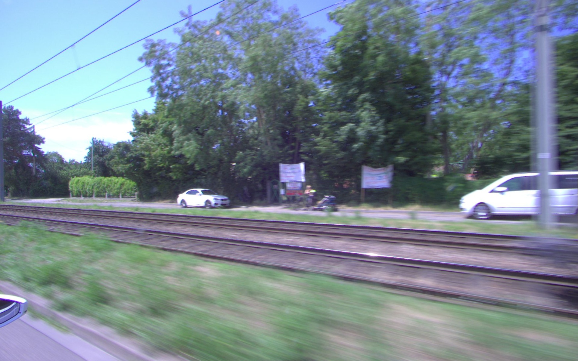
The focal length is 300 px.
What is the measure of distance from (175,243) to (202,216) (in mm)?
6395

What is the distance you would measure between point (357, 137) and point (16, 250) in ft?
50.1

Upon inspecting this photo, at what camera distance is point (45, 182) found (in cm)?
4825

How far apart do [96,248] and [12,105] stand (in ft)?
185

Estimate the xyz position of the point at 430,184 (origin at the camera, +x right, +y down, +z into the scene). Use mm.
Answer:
(8030, -64, 16797)

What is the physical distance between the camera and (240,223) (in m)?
12.2

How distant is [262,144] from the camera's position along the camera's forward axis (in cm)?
2418

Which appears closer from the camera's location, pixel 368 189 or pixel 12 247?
pixel 12 247

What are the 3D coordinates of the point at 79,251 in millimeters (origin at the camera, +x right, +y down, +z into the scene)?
(-4138, 1243, 5837)

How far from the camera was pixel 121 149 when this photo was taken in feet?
93.6

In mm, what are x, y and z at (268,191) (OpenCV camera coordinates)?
(-1636, 410, 23100)

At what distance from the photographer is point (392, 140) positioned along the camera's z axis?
16.8m

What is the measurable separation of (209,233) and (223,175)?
1621cm

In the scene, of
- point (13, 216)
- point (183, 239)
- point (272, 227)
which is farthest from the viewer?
point (13, 216)

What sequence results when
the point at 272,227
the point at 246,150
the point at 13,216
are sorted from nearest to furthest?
the point at 272,227, the point at 13,216, the point at 246,150

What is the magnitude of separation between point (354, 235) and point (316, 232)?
1136mm

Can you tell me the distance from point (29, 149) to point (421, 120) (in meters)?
57.4

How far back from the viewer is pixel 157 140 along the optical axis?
28155mm

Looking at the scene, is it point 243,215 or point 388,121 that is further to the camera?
point 388,121

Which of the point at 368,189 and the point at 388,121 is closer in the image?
the point at 388,121

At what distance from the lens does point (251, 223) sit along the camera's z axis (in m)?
11.8

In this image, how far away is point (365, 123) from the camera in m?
16.5

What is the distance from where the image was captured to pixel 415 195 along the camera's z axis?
17125 mm
